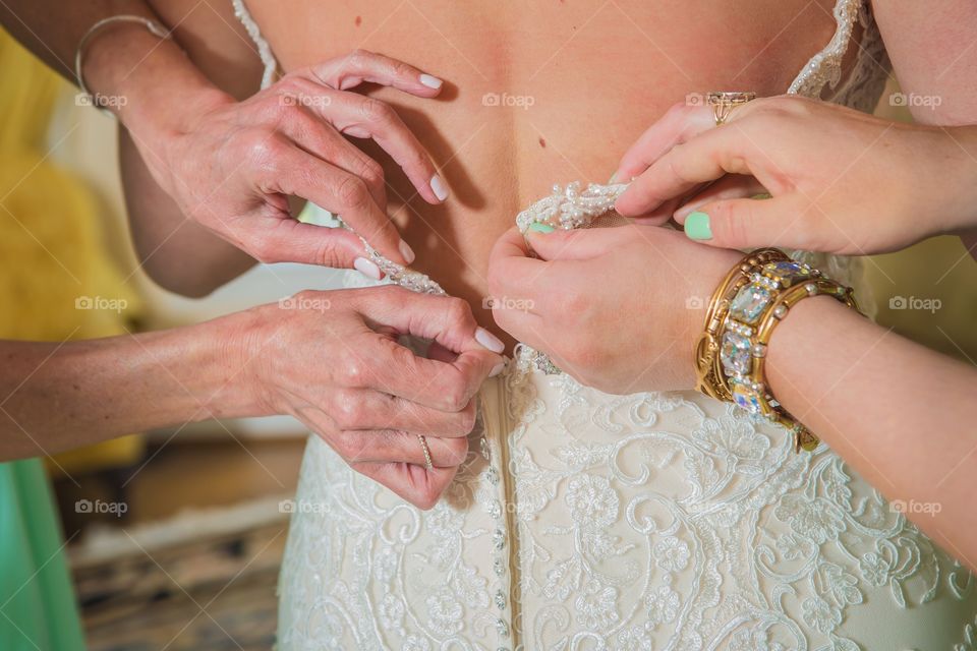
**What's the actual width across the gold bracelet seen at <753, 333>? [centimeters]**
6.3 centimeters

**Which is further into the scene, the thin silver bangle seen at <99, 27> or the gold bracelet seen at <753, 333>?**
The thin silver bangle

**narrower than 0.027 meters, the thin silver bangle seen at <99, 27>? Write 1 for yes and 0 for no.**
0

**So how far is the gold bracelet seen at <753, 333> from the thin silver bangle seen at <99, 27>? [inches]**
17.8 inches

